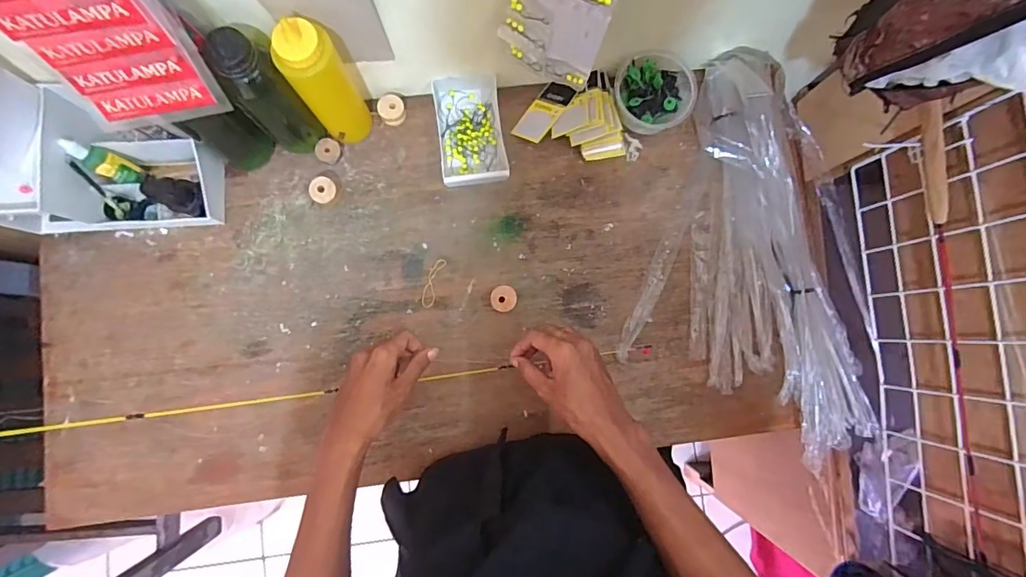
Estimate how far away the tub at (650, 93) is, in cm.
63.1
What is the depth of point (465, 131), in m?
0.621
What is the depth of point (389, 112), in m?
0.622
